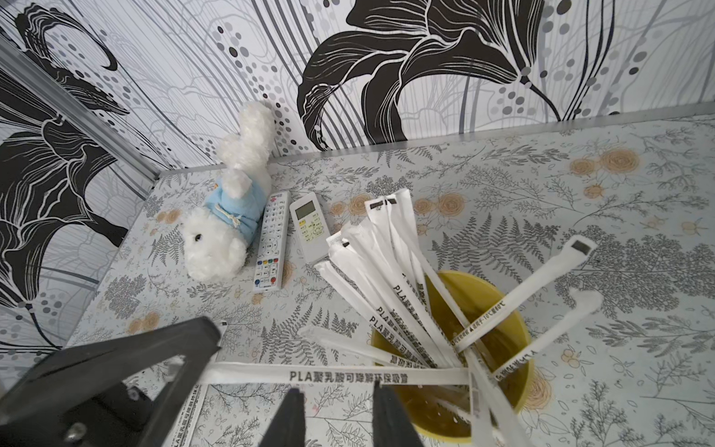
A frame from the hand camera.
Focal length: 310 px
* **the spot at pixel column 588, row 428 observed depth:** 30 cm
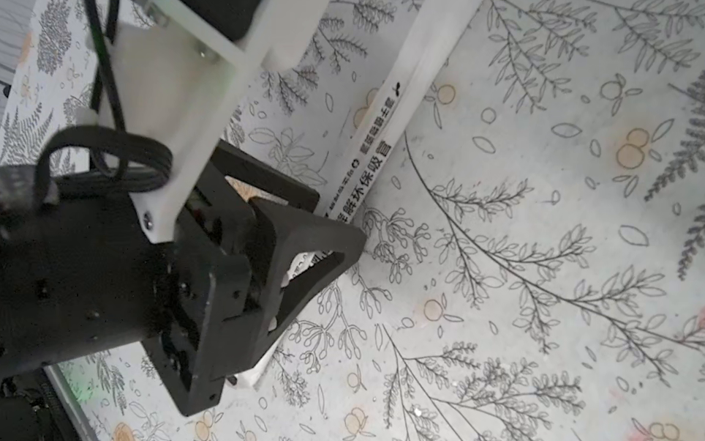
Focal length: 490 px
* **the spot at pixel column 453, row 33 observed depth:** 23 cm
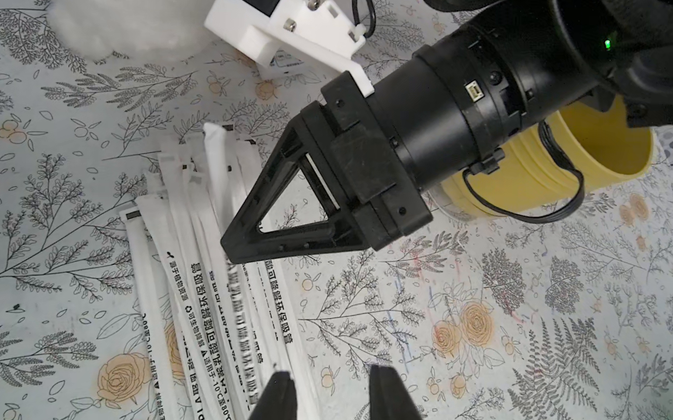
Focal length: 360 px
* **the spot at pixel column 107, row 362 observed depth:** 24 cm
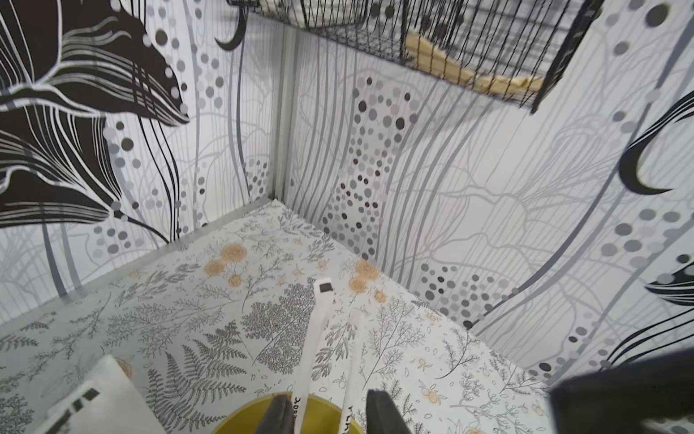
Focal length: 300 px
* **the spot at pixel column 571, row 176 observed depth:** 37 cm
